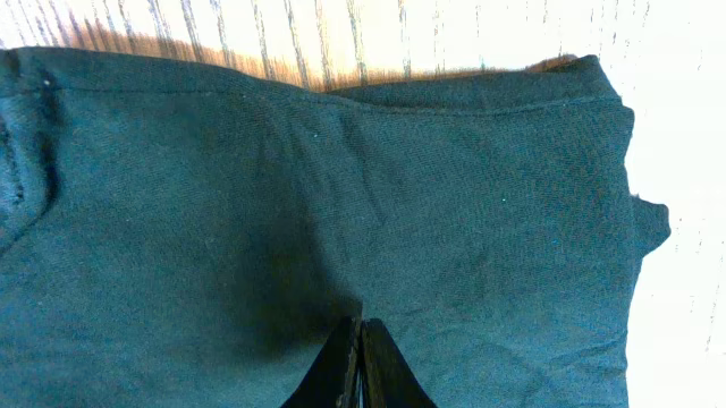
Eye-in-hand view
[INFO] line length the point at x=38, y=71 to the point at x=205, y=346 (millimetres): 83
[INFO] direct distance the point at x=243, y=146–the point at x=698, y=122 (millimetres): 134
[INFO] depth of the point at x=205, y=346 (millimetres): 107
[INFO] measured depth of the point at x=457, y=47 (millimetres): 99
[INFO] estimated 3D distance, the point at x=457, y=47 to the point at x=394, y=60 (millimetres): 18
